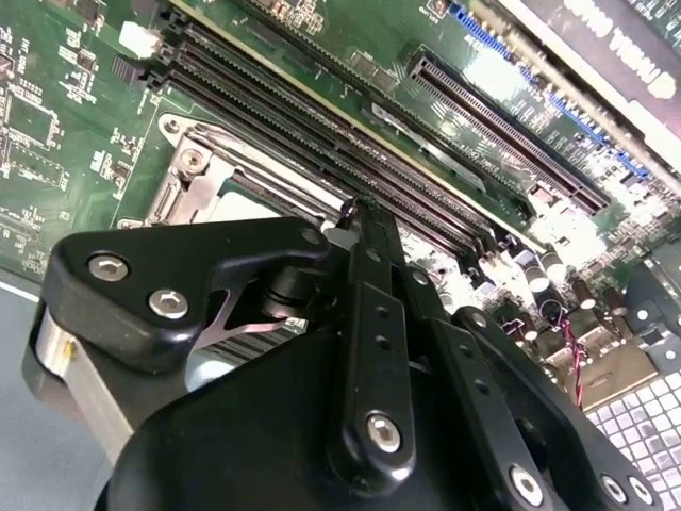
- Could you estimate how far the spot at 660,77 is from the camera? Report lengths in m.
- 0.071 meters
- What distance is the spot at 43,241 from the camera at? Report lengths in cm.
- 19.4 centimeters
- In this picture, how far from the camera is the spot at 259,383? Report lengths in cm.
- 7.1 centimeters
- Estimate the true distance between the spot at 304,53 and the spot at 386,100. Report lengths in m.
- 0.031 meters
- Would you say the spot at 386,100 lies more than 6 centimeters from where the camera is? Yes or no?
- yes
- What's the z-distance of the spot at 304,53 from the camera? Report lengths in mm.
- 128 millimeters
